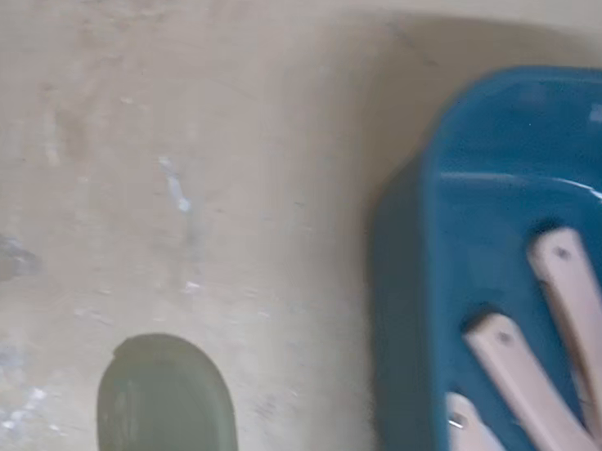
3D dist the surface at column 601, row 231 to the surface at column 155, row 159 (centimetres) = 21.7
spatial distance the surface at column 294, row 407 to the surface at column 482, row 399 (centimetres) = 8.7
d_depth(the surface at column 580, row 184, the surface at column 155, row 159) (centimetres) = 6.6
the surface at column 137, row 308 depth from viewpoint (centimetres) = 22.1
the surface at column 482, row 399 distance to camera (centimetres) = 26.4
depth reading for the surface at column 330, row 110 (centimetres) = 27.8
